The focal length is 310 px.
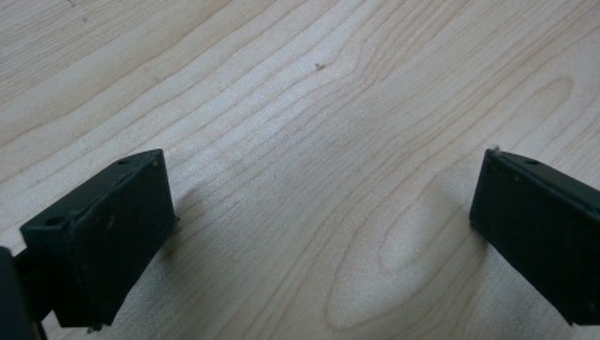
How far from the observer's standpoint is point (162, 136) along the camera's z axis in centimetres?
11.0

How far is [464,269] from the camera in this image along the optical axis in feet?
0.306

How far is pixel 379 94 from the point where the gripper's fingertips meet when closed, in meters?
0.038

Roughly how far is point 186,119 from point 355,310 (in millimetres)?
86

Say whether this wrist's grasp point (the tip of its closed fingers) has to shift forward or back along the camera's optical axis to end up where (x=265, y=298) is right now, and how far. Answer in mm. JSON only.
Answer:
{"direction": "back", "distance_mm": 21}

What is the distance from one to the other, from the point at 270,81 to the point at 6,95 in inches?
3.96

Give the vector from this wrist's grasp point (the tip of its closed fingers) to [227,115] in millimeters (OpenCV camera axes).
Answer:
(-37, -22, 2)

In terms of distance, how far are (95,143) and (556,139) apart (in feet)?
0.544

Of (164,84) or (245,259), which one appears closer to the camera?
(245,259)

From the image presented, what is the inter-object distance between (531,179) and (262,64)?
3.80 inches

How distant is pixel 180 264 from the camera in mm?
94

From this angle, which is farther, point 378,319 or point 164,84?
point 164,84

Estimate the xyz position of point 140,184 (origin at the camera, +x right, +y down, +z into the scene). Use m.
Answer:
(-0.038, 0.003, 0.072)

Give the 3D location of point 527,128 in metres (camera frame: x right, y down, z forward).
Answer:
(0.083, -0.015, 0.112)

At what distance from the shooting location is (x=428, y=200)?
101mm

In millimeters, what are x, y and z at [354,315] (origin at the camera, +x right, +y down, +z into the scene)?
(16, 42, 88)

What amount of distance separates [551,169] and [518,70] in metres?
0.071

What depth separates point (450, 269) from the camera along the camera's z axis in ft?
0.306

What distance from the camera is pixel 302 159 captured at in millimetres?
107

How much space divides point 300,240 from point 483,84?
3.67 inches

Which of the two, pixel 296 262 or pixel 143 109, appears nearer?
pixel 296 262

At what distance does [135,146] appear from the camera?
109 mm

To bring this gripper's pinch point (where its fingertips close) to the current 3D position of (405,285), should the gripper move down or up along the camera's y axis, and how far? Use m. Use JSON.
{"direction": "down", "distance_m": 0.032}

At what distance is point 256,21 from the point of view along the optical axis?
131mm

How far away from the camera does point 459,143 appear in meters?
0.109
